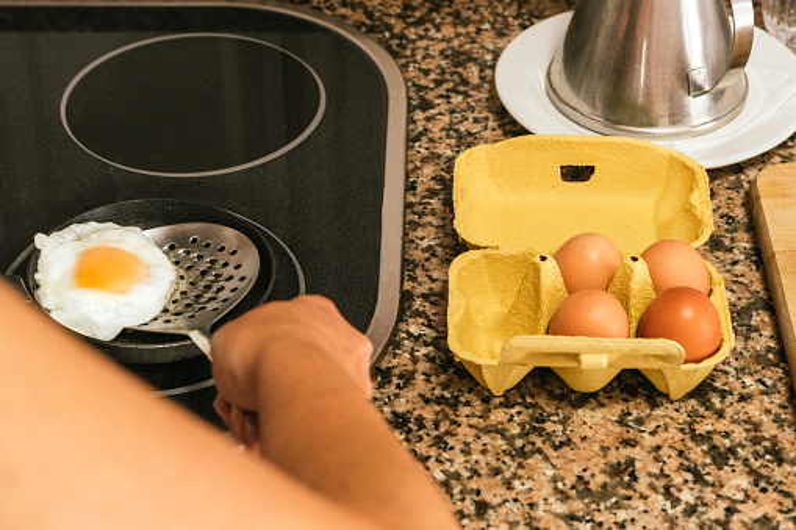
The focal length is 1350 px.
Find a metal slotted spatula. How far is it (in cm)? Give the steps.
Pixel: (204, 277)
Edge pixels: (183, 333), (221, 225)
Size in the image = √((221 - 183)² + (333 - 225)²) = 114 px
Physical size ≈ 7.5 cm
Distance = focal length · physical size / size in the image = 1350 · 7.5 / 114 = 88.8 cm
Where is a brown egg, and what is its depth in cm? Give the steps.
Pixel: (684, 322)
Edge pixels: (648, 305), (720, 340)
Size in the image = √((720 - 648)² + (340 - 305)²) = 80 px
Physical size ≈ 4.6 cm
Distance = focal length · physical size / size in the image = 1350 · 4.6 / 80 = 77.6 cm
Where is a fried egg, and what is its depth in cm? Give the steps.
Pixel: (102, 277)
Edge pixels: (36, 271), (172, 285)
Size in the image = √((172 - 36)² + (285 - 271)²) = 137 px
Physical size ≈ 8.8 cm
Distance = focal length · physical size / size in the image = 1350 · 8.8 / 137 = 86.7 cm
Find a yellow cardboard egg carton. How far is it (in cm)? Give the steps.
Pixel: (537, 224)
Edge pixels: (458, 358), (681, 155)
Size in the image = √((681 - 458)² + (358 - 155)²) = 302 px
Physical size ≈ 20.2 cm
Distance = focal length · physical size / size in the image = 1350 · 20.2 / 302 = 90.3 cm
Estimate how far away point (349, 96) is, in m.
1.048
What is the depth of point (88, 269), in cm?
86.7
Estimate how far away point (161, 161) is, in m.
0.997
